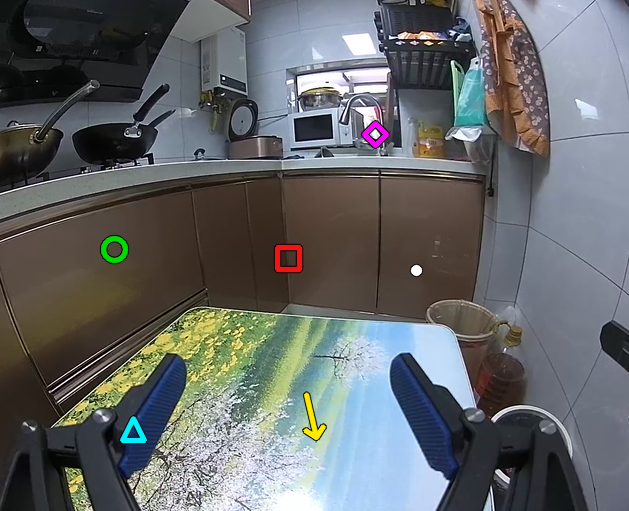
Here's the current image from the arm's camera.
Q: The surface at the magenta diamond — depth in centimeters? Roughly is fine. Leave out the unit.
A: 161
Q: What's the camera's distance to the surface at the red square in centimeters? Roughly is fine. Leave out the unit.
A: 139
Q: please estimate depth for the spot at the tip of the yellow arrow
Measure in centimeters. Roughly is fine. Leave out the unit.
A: 30
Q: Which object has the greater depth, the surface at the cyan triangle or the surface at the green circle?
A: surface at the green circle
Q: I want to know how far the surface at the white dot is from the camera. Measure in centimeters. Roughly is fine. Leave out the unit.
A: 121
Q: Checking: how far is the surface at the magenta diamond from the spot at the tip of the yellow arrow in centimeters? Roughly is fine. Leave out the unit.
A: 166
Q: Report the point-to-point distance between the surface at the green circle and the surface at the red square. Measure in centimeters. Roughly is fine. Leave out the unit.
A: 93
